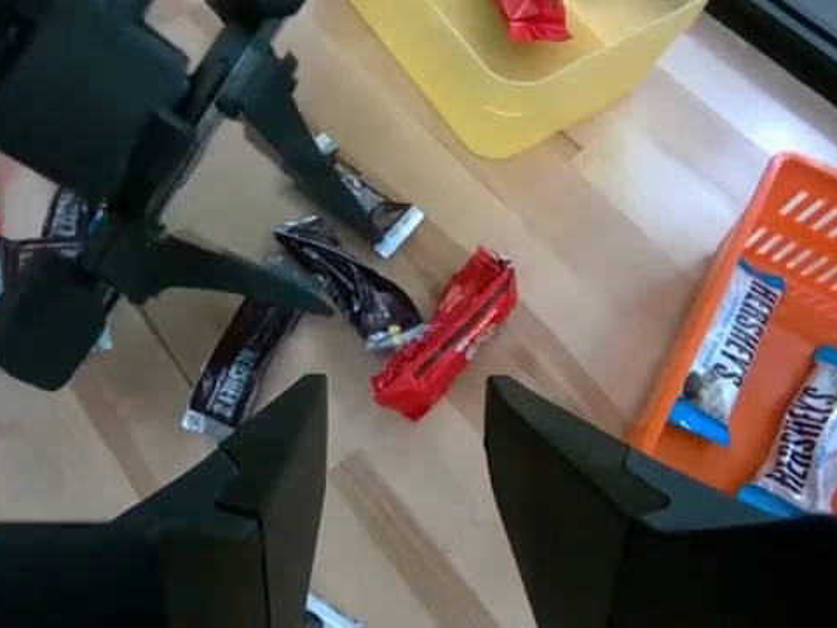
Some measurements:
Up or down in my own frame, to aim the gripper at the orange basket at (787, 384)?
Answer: down
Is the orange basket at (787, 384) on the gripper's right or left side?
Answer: right
